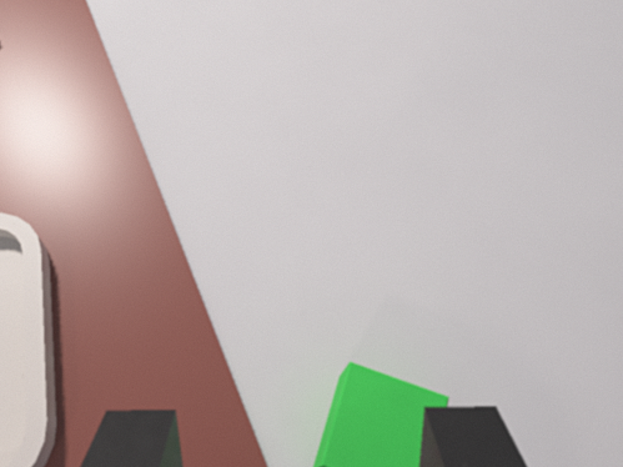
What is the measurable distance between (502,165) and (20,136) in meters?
0.247

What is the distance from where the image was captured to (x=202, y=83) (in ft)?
0.955

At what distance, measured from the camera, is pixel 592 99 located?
315 millimetres

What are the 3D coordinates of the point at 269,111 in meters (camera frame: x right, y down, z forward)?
(-0.023, -0.065, 0.287)

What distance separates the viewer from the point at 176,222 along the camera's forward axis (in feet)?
0.824

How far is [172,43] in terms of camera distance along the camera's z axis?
0.991 feet

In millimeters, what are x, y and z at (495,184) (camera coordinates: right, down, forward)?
(94, -25, 281)

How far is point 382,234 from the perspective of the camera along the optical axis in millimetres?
261

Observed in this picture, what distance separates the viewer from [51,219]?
0.796 ft

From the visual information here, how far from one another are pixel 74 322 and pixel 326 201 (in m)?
0.128

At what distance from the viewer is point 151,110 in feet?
0.916

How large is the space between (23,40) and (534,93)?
290 mm

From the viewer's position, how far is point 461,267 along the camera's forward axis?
25.7 cm

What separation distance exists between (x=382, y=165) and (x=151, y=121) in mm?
122

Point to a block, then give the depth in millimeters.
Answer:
(376, 435), 192 millimeters
